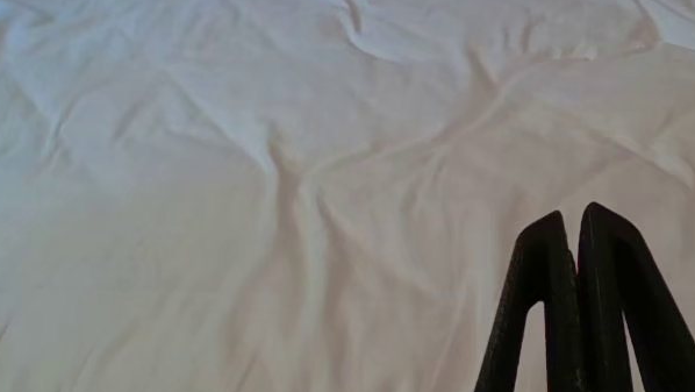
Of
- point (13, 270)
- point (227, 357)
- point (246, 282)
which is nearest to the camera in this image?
point (227, 357)

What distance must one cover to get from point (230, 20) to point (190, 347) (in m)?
0.45

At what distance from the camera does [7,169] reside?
663mm

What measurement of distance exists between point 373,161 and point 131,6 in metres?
0.41

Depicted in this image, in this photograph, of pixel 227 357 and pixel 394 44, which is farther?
pixel 394 44

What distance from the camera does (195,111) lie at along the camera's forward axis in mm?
692

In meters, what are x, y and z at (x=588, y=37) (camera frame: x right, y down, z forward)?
(0.231, -0.154, 0.709)

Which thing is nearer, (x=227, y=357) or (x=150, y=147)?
(x=227, y=357)

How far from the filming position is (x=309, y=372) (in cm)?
44.1

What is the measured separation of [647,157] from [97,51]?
0.54 m

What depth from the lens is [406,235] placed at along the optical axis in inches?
20.44

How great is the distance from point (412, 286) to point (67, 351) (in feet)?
0.70

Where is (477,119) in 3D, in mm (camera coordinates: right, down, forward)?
(107, -64, 623)

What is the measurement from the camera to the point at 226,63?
754 millimetres

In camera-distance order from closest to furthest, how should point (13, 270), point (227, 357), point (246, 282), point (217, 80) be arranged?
1. point (227, 357)
2. point (246, 282)
3. point (13, 270)
4. point (217, 80)

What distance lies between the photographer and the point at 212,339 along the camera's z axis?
47.7cm

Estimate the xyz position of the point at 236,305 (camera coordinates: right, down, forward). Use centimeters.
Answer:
(-6.8, 7.0, 49.4)

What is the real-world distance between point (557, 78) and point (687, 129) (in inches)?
5.22

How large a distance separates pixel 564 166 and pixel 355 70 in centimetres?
24.0

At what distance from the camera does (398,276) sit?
1.600 feet

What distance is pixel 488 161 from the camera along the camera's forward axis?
0.57 m

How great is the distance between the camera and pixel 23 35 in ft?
2.79
